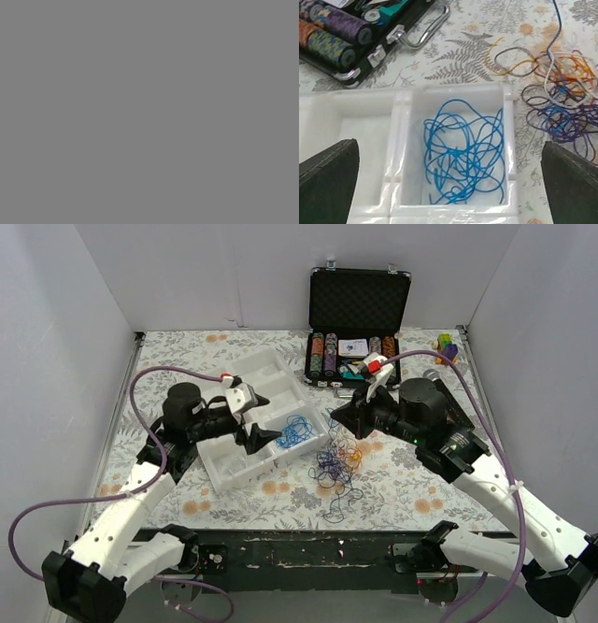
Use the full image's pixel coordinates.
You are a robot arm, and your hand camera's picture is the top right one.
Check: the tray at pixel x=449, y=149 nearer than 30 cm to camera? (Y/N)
N

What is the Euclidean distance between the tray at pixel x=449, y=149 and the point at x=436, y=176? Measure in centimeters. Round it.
approximately 4 cm

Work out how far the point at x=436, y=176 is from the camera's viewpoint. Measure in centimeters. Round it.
approximately 43 cm

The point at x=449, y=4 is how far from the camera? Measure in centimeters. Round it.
approximately 58 cm

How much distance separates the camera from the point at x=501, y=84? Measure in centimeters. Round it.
approximately 43 cm

